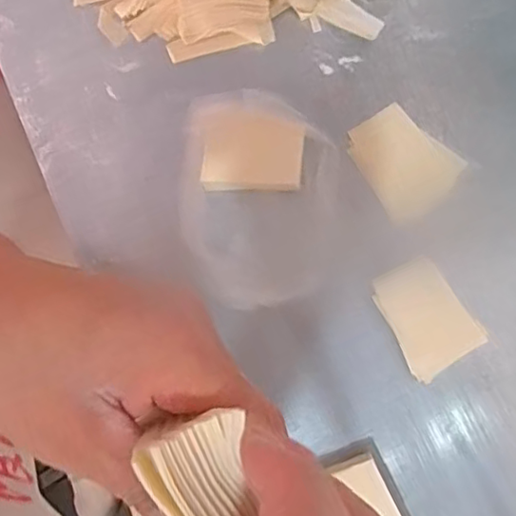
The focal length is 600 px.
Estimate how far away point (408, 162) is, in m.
0.666
